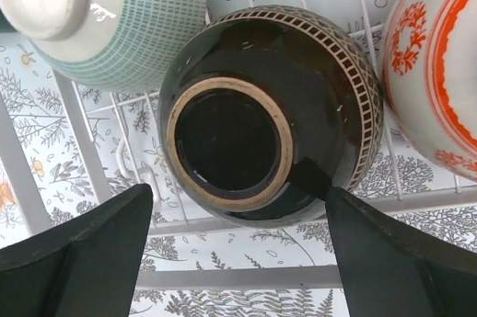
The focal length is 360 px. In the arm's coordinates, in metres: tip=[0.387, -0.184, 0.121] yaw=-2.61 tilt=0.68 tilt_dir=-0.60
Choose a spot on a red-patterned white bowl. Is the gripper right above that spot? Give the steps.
Red-patterned white bowl: pixel (463, 51)
Going straight down, the gripper lands at: (237, 194)
Gap right in the image ≈ 0.075 m
Gap up in the image ≈ 0.058 m
Image right, in the arm's axes = (cos(yaw), sin(yaw)) = (cos(-2.61), sin(-2.61)) = (-0.862, -0.507)
Image up, in the arm's axes = (-sin(yaw), cos(yaw)) = (0.507, -0.862)
Move = gap right · image right + gap up · image up = 0.075 · (-0.862, -0.507) + 0.058 · (0.507, -0.862) = (-0.035, -0.088) m
New position = tip + move = (0.387, -0.184) + (-0.035, -0.088) = (0.352, -0.272) m
Length of the move = √((-0.035)² + (-0.088)²) = 0.095 m
Lined up (within 0.02 m)? 0.095 ≥ 0.02, so no
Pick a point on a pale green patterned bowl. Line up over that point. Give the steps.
Pale green patterned bowl: pixel (107, 0)
Going straight down, the gripper lands at: (237, 194)
Gap right in the image ≈ -0.065 m
Gap up in the image ≈ 0.079 m
Image right, in the arm's axes = (cos(yaw), sin(yaw)) = (cos(-2.61), sin(-2.61)) = (-0.862, -0.507)
Image up, in the arm's axes = (-sin(yaw), cos(yaw)) = (0.507, -0.862)
Move = gap right · image right + gap up · image up = -0.065 · (-0.862, -0.507) + 0.079 · (0.507, -0.862) = (0.096, -0.035) m
New position = tip + move = (0.387, -0.184) + (0.096, -0.035) = (0.483, -0.219) m
Length of the move = √(0.096² + (-0.035)²) = 0.102 m
Lined up already (within 0.02 m)? 0.102 ≥ 0.02, so no
